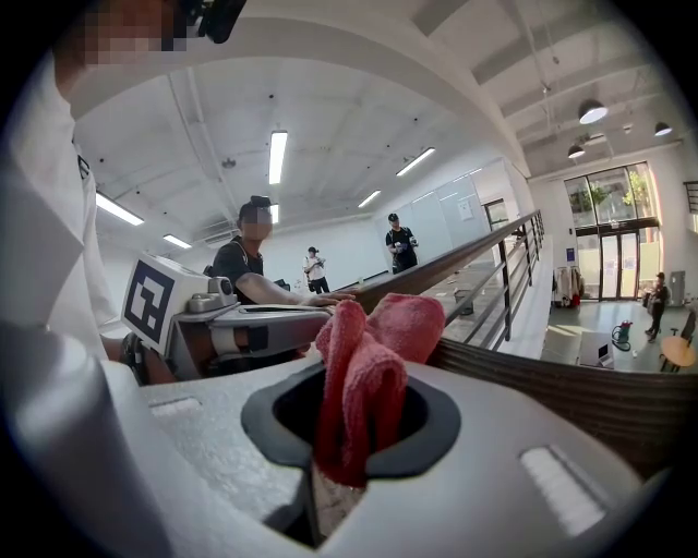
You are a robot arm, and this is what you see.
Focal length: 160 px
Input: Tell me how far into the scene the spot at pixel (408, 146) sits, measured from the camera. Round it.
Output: 357 cm.
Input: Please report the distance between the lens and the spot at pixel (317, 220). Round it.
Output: 530 cm.
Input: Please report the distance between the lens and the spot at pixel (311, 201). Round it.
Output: 524 cm.
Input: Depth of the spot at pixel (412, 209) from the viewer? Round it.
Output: 498 cm.
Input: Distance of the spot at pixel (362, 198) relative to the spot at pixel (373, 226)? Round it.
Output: 109 cm.
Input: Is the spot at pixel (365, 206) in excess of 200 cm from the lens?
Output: Yes.
